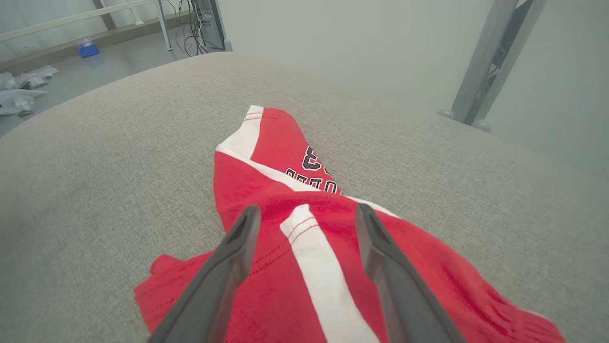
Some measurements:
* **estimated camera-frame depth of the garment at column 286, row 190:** 158 millimeters
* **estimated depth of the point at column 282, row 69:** 432 millimeters
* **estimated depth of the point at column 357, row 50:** 626 millimeters
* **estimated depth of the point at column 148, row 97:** 353 millimeters
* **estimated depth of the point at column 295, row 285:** 115 millimeters
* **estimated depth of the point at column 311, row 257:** 119 millimeters
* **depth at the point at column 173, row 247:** 165 millimeters
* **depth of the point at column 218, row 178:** 179 millimeters
